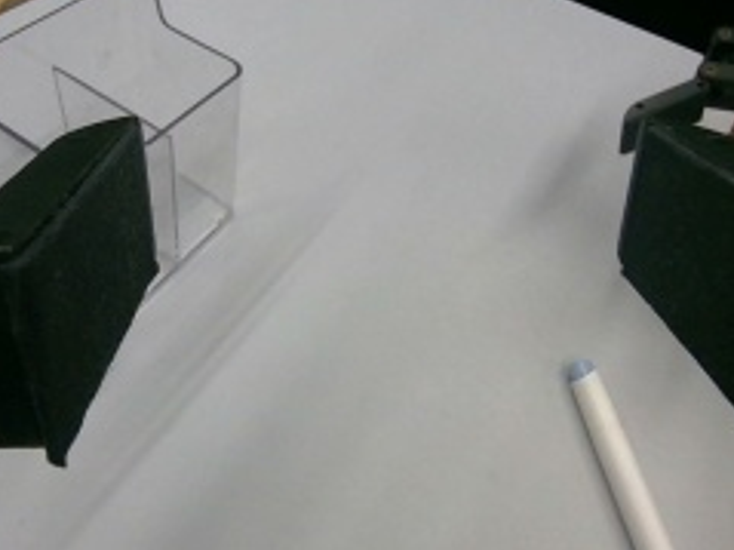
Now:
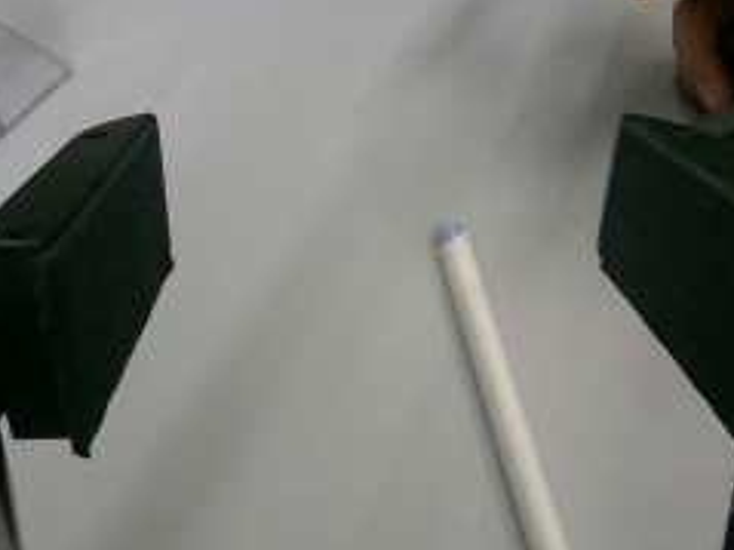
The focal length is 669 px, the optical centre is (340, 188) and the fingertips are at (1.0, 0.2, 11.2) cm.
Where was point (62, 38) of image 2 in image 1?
[232, 185]
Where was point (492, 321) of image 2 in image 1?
[631, 455]
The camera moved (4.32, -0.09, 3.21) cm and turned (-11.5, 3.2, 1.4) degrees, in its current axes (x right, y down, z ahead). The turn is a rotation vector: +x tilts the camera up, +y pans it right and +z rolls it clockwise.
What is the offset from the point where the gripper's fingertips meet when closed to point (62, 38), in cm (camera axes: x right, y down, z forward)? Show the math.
Match in image 1: (232, 185)
Lens distortion: small
Without the rotation = (232, 185) rotated by (11.5, -3.2, -1.4) degrees = (189, 51)
Shift in x = 189 − 62 = 127 px
Pixels from centre = 189 − 340 = -151 px
Depth = (focal length × move right − pixels from centre × move ahead) ÷ shift = (669 × 4.32 − (-151) × 3.21) ÷ 127 = (2890.08 − (-484.71)) ÷ 127 = 3374.79 ÷ 127 = 26.6 cm
Right of the camera = (x − centre x) × depth ÷ focal length = (62 − 340) × 26.6 ÷ 669 = -11.1 cm
Down from the camera = (y − centre y) × depth ÷ focal length = (38 − 188) × 26.6 ÷ 669 = -6.0 cm
Offset = (right, down, depth) − fingertips = (-11.1, -6.0, 26.6) − (1.0, 0.2, 11.2) = (-12.1, -6.2, 15.4) cm
Between the fingers? no
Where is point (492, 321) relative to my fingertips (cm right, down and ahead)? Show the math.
Match in image 1: (631, 455)
Lens distortion: small
Without the rotation = (631, 455) rotated by (11.5, -3.2, -1.4) degrees = (577, 299)
Shift in x = 577 − 492 = 85 px
Pixels from centre = 577 − 340 = 237 px
Depth = (focal length × move right − pixels from centre × move ahead) ÷ shift = (669 × 4.32 − 237 × 3.21) ÷ 85 = (2890.08 − 760.77) ÷ 85 = 2129.31 ÷ 85 = 25.1 cm
Right of the camera = (x − centre x) × depth ÷ focal length = (492 − 340) × 25.1 ÷ 669 = 5.7 cm
Down from the camera = (y − centre y) × depth ÷ focal length = (321 − 188) × 25.1 ÷ 669 = 5.0 cm
Offset = (right, down, depth) − fingertips = (5.7, 5.0, 25.1) − (1.0, 0.2, 11.2) = (4.7, 4.8, 13.9) cm
Between the fingers? no
